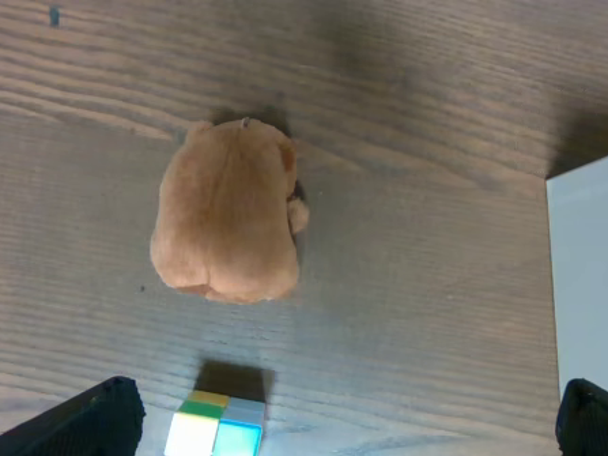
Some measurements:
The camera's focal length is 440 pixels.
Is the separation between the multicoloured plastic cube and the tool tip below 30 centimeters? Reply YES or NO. YES
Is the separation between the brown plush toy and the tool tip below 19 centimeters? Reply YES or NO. YES
